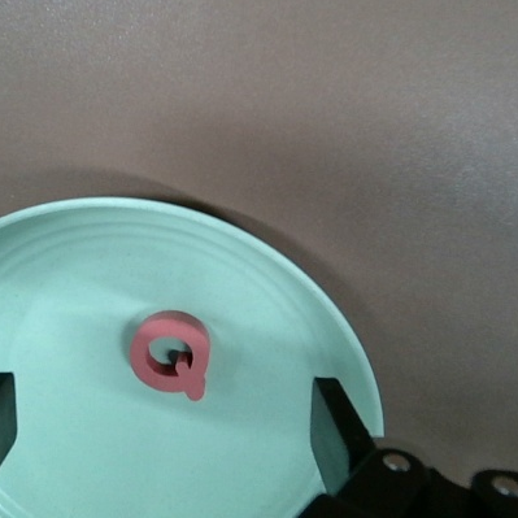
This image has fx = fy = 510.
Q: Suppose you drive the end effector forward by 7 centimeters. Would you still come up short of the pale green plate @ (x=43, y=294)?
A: no
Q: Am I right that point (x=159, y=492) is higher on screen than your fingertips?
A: no
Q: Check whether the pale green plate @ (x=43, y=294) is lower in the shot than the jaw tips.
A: no
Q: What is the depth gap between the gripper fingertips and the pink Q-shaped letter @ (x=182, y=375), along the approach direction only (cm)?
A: 4 centimeters
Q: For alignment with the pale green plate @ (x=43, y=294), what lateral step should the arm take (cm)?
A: 5 centimeters to the left
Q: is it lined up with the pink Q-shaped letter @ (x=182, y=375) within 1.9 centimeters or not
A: yes
